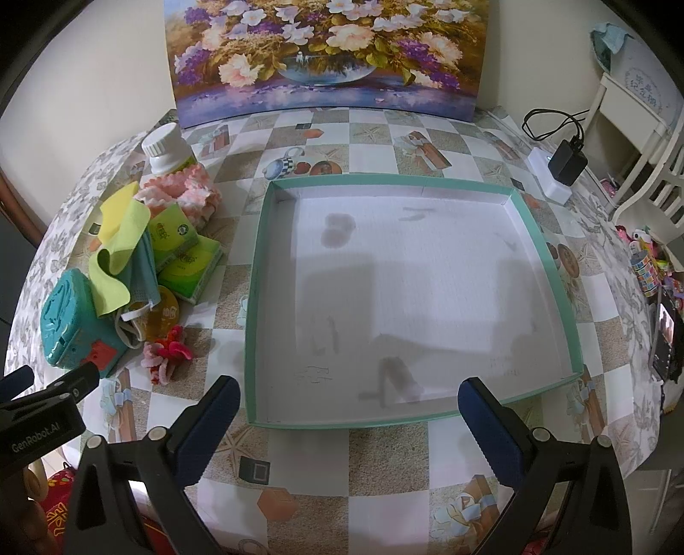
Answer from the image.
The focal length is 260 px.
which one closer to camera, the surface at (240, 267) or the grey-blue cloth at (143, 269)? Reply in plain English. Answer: Going with the grey-blue cloth at (143, 269).
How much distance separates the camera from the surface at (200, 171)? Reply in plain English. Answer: Close to 25.0 cm.
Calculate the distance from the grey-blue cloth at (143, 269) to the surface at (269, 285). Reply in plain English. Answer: Around 11.3 cm.
